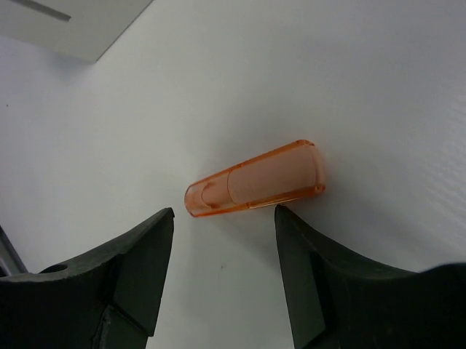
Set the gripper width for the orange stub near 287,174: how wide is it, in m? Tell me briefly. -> The width of the orange stub near 287,174 is 0.025 meters.
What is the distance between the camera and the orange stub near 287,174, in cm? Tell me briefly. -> The estimated depth of the orange stub near 287,174 from the camera is 14.1 centimeters.
